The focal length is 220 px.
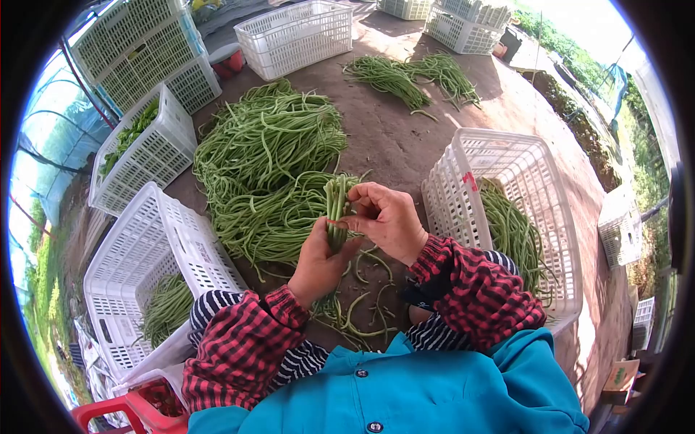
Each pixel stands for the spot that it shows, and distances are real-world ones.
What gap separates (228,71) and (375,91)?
100.9cm

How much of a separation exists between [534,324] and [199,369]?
0.433 m

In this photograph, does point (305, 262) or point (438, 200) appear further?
point (438, 200)

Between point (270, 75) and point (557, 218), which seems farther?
point (270, 75)

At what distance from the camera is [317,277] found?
25.8 centimetres

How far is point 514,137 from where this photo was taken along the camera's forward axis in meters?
0.500

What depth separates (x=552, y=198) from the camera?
0.499 meters

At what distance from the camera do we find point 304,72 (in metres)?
1.042

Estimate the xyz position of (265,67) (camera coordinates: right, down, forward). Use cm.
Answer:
(-42.5, -79.1, 90.5)

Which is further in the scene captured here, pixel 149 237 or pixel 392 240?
pixel 149 237

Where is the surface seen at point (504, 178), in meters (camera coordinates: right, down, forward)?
(0.657, -0.170, 0.754)

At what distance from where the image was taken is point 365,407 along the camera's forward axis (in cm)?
16.3

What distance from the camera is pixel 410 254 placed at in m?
0.257

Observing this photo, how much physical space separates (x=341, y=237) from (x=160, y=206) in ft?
1.626

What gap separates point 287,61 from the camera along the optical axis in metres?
0.951

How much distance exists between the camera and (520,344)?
17.0cm

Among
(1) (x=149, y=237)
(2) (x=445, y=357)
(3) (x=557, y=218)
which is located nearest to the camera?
(2) (x=445, y=357)

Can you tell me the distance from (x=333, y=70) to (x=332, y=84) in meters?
0.135

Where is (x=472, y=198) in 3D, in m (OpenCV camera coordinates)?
(0.287, -0.045, 0.452)

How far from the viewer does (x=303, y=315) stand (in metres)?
0.253

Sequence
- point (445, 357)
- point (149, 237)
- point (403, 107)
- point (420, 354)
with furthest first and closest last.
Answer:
1. point (403, 107)
2. point (149, 237)
3. point (420, 354)
4. point (445, 357)

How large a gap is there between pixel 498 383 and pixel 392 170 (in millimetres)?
766

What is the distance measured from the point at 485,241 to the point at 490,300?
0.239 metres
